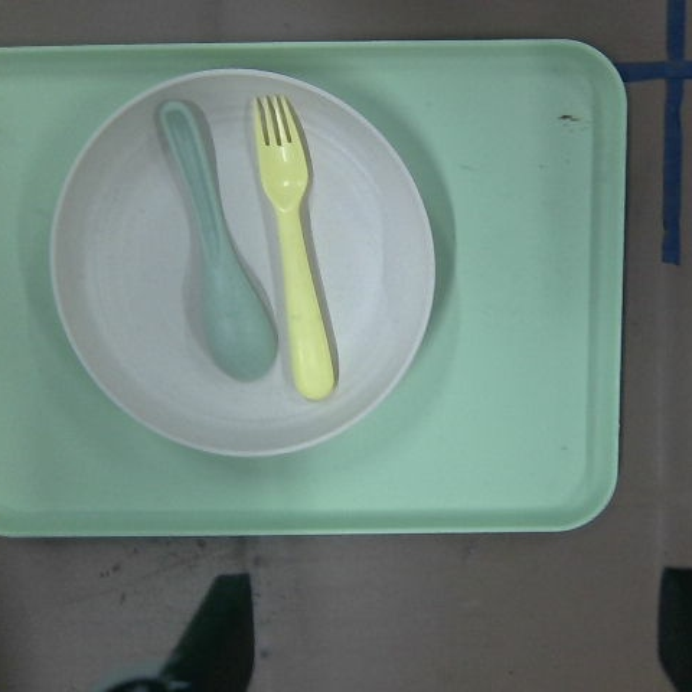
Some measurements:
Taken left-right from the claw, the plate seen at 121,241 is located 166 millimeters to the left.
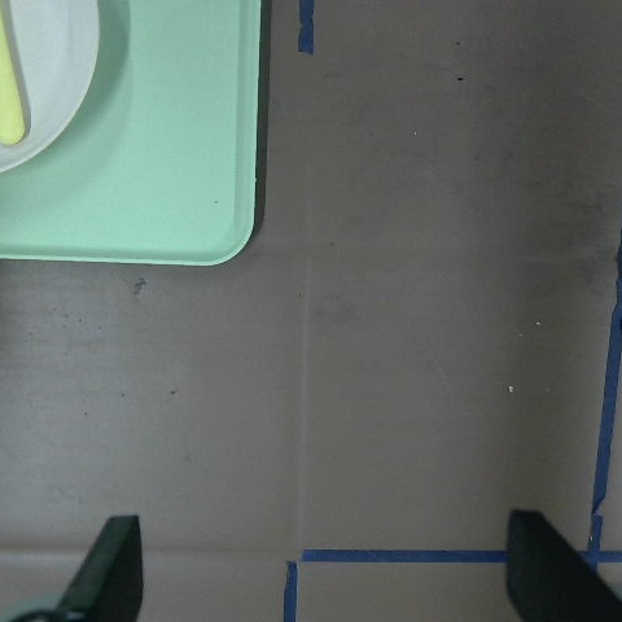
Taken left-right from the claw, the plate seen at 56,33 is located 162 millimeters to the left.
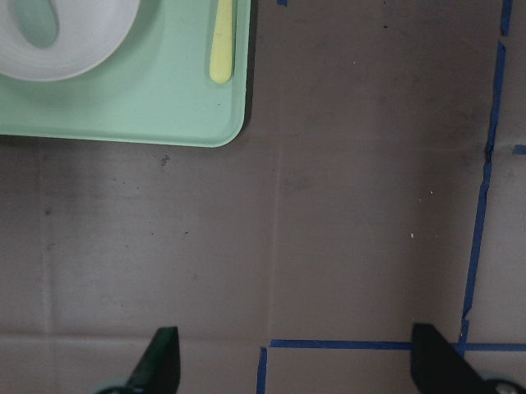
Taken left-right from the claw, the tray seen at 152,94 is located 129 millimeters to the left.
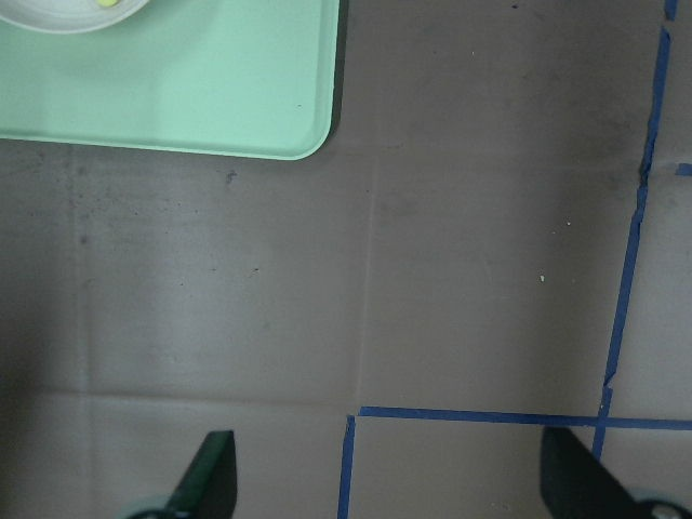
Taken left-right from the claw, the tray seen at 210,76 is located 125 millimeters to the left.
